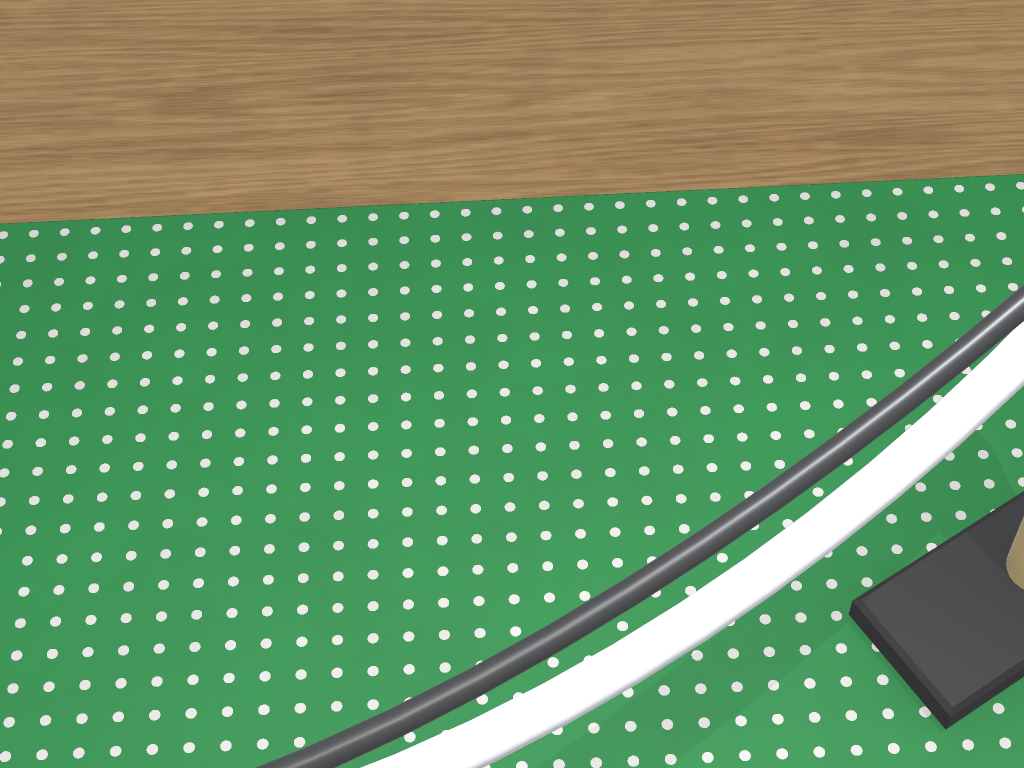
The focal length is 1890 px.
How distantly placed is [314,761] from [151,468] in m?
0.315

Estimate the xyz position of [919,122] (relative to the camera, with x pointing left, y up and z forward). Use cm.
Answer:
(-37.5, 24.1, 173.6)

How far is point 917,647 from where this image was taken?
663 mm

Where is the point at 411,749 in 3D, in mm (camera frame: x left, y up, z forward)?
(25, -93, 478)

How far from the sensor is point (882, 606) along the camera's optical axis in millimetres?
672

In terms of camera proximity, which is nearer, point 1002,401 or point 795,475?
point 795,475

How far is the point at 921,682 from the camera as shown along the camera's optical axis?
25.90 inches

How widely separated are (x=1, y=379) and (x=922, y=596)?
0.368 meters

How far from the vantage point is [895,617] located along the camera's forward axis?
669 millimetres

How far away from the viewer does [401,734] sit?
44.7 centimetres

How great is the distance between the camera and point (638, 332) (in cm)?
75.8

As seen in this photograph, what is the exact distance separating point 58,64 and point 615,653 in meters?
1.430

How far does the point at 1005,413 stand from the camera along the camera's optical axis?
73.2 cm

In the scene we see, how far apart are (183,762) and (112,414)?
0.496ft

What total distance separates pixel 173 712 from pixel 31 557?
87mm

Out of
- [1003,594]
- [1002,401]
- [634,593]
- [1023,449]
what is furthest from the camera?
[1023,449]

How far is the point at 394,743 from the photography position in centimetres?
66.4

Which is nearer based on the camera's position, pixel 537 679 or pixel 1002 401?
pixel 1002 401

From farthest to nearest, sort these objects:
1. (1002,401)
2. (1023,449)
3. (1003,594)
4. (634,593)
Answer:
1. (1023,449)
2. (1003,594)
3. (1002,401)
4. (634,593)

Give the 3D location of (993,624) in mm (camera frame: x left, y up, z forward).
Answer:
(-170, -85, 667)

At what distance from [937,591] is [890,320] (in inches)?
5.11

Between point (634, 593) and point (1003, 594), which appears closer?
point (634, 593)

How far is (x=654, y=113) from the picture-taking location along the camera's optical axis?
1.750 m
